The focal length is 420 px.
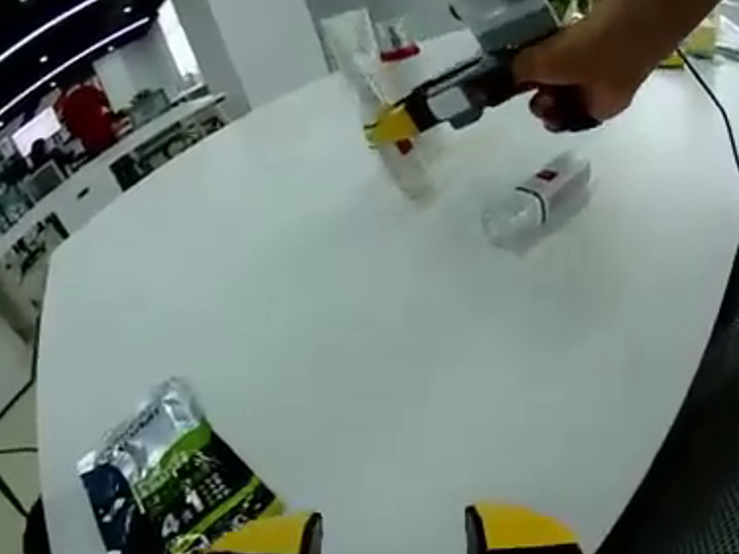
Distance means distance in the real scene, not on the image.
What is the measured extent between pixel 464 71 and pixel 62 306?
59.6 centimetres

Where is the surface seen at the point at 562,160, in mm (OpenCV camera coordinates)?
(158, -100, 311)

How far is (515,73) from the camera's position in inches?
10.48

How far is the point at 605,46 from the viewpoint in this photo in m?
0.22

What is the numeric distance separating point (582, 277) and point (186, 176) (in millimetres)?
748

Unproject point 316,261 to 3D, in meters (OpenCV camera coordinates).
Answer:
(-0.045, -0.014, 0.352)

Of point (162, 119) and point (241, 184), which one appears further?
point (162, 119)

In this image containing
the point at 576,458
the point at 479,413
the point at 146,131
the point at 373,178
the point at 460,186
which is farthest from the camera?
the point at 146,131

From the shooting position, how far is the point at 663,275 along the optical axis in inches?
8.88

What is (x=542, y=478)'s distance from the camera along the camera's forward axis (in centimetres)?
16.0

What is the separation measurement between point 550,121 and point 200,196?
1.703ft

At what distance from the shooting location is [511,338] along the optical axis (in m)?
0.23

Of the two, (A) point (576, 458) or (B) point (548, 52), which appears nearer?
(A) point (576, 458)

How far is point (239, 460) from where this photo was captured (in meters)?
0.21

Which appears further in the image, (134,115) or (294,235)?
(134,115)

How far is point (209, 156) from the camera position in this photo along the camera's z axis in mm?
810

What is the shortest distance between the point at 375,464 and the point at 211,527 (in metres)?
0.10

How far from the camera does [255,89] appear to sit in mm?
2613

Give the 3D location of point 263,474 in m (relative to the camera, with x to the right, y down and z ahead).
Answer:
(-0.059, 0.106, 0.204)

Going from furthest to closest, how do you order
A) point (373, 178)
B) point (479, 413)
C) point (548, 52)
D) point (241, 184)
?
1. point (241, 184)
2. point (373, 178)
3. point (548, 52)
4. point (479, 413)

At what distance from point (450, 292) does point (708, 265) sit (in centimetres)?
18.9

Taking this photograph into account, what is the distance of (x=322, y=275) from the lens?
33.3 cm
